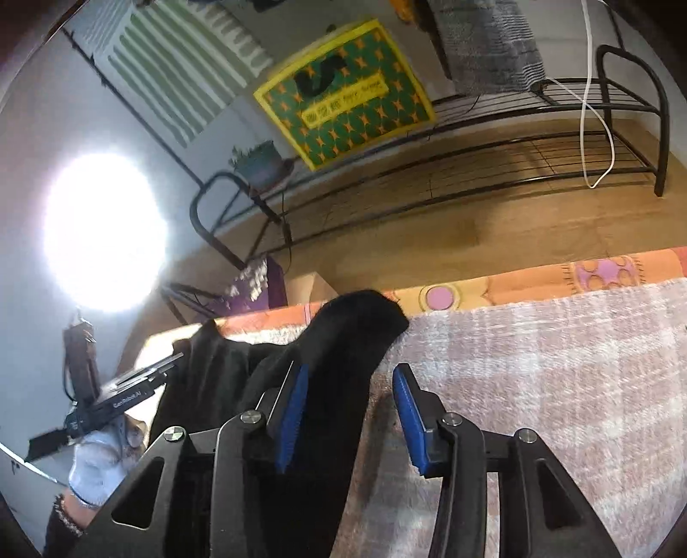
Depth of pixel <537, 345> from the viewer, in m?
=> approx. 0.100 meters
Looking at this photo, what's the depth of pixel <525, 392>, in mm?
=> approx. 92 millimeters
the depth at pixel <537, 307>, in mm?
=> approx. 110 millimeters
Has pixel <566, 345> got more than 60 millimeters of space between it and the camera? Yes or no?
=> yes
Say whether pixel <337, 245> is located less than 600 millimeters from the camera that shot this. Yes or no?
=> no
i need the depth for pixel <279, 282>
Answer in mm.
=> approx. 624 millimeters
